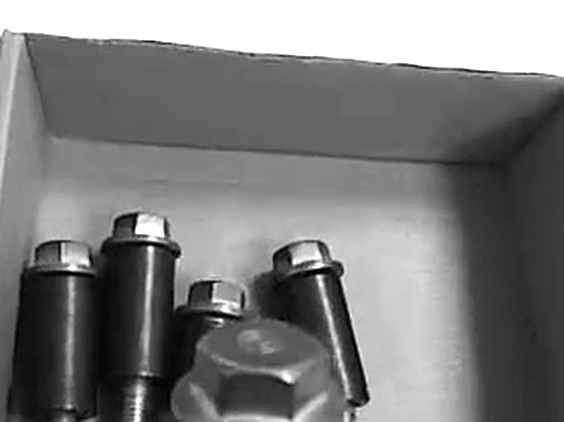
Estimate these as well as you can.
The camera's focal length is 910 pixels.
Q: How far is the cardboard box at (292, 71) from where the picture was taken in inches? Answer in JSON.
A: {"value_in": 9.0}
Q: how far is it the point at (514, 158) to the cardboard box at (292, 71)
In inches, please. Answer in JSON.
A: {"value_in": 3.1}
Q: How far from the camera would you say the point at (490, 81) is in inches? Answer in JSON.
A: {"value_in": 9.2}
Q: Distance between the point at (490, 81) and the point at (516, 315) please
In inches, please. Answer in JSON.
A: {"value_in": 2.6}
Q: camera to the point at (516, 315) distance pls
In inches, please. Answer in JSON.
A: {"value_in": 10.0}
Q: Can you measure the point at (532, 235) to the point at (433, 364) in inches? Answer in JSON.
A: {"value_in": 1.8}
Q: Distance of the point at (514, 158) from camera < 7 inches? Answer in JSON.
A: {"value": false}
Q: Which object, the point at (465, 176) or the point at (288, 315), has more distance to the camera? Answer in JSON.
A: {"value": "point at (465, 176)"}
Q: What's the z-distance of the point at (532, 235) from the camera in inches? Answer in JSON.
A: {"value_in": 10.0}
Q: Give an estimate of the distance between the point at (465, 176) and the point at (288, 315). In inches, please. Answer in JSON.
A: {"value_in": 2.9}
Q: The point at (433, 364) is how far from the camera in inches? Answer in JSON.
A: {"value_in": 9.7}
